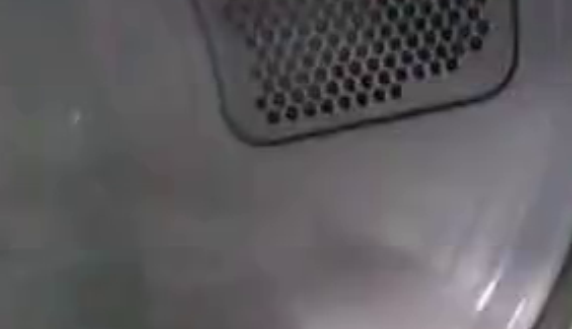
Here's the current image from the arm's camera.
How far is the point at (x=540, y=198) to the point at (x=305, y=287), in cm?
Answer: 14.5
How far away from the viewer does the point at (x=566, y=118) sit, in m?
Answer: 0.416
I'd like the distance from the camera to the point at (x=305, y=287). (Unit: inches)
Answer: 15.5
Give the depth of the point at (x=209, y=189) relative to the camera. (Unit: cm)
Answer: 36.9
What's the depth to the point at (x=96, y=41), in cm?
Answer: 33.3
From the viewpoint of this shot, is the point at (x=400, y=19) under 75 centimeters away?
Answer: yes
